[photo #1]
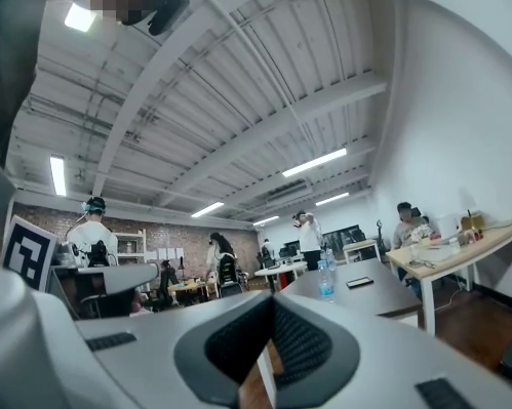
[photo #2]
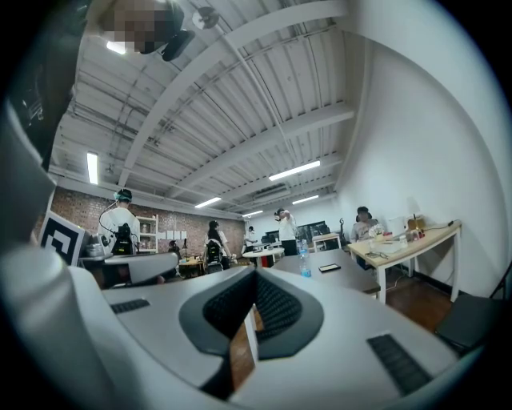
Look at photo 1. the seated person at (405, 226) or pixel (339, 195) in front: seated person at (405, 226)
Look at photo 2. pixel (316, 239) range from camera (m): 3.37
